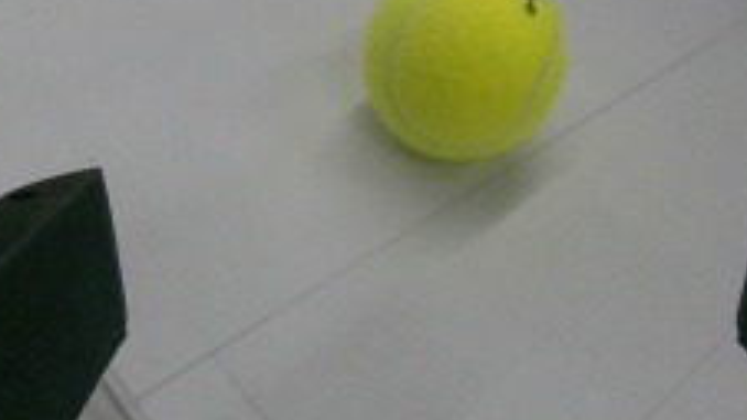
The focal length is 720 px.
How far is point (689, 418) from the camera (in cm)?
21.5
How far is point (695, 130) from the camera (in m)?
0.29
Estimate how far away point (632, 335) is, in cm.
22.8
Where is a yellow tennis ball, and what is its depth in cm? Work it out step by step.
Location: (467, 51)
Edges: (365, 56), (563, 56)
Size in pixels = 563 - 365 = 198 px
True size ≈ 6.2 cm
Depth = focal length × true size / size in pixels = 720 × 6.2 / 198 = 22.5 cm
